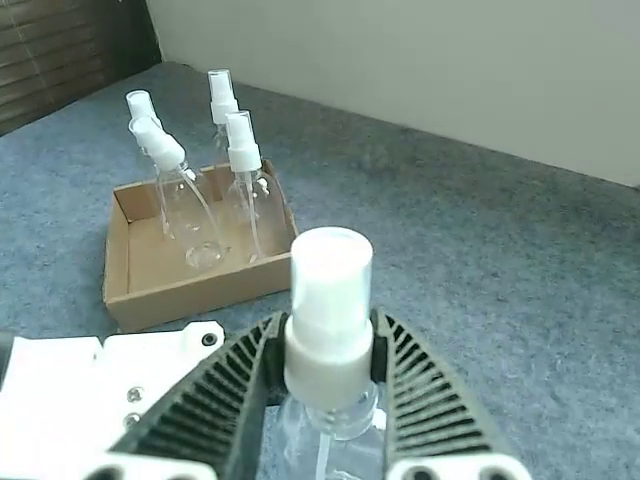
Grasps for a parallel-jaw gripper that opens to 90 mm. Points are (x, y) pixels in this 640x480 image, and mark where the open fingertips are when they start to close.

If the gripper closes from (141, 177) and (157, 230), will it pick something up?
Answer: No

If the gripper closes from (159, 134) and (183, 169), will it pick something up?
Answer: Yes

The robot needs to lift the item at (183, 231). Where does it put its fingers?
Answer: [[115, 168], [199, 133]]

